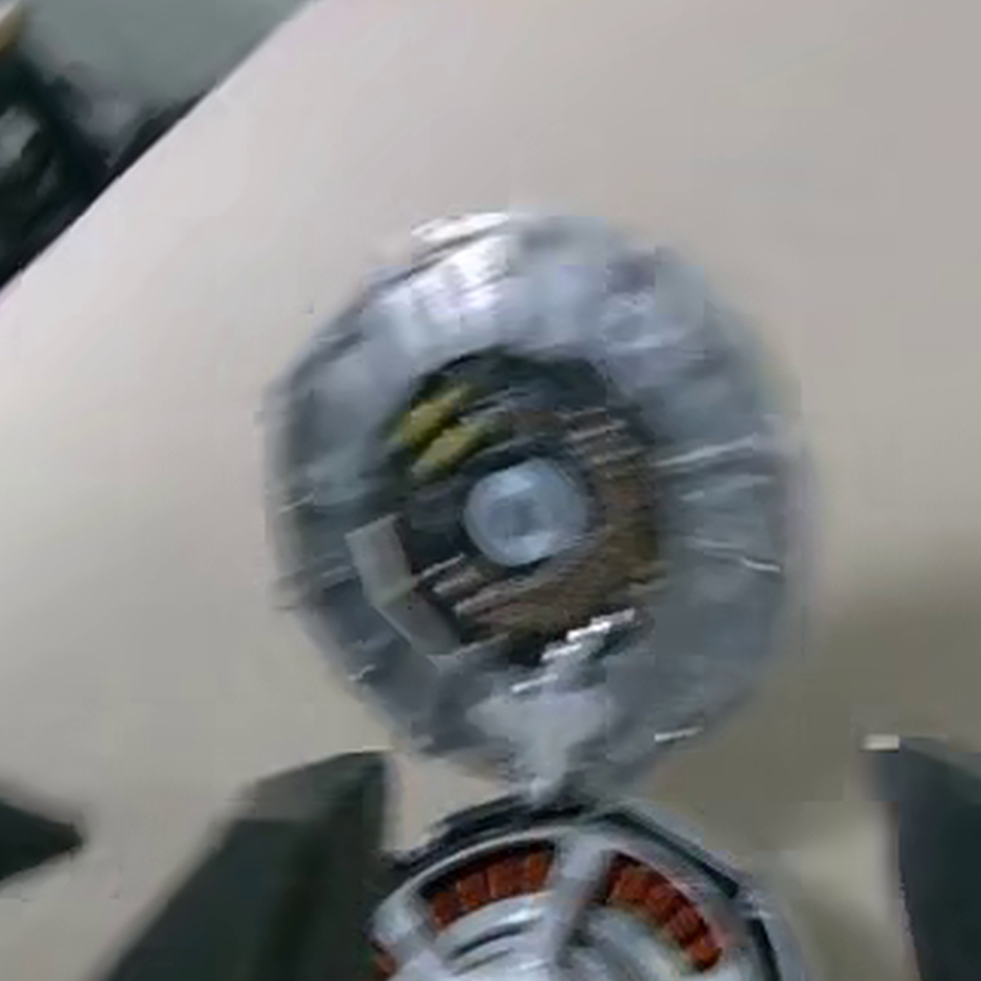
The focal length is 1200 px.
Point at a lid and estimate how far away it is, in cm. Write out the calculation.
Position in the image: (531, 458)
Edge pixels: (369, 283), (715, 716)
Span in the image = √((715 − 369)² + (716 − 283)²) = 554 px
Real span ≈ 8.3 cm
Depth = focal length × real span ÷ span in the image = 1200 × 8.3 ÷ 554 = 18.0 cm
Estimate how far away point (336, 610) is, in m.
0.197
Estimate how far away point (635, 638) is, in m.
0.185
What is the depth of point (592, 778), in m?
0.190
